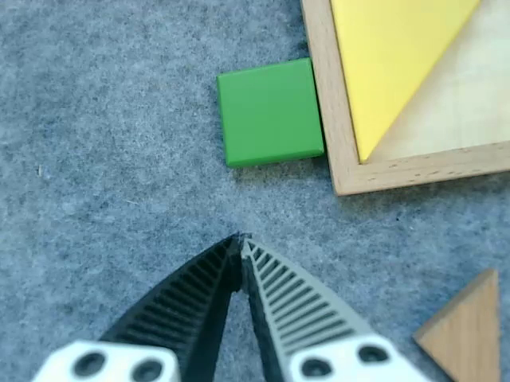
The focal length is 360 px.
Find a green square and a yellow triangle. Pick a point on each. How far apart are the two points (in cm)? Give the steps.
Green square: at (268, 103), depth ~ 12.4 cm
Yellow triangle: at (392, 40), depth ~ 12.1 cm
Gap across the image ~ 4.6 cm
Depth gap = 12.4 - 12.1 = 0.3 cm
Total distance = sqrt(gap across the image**2 + depth gap**2) = sqrt(4.6**2 + 0.3**2) = 4.6 cm
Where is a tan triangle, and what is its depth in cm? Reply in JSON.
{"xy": [459, 337], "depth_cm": 11.4}
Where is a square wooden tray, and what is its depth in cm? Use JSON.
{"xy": [353, 177], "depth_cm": 11.9}
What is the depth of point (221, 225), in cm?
13.2
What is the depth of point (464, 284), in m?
0.120
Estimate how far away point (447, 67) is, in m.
0.125
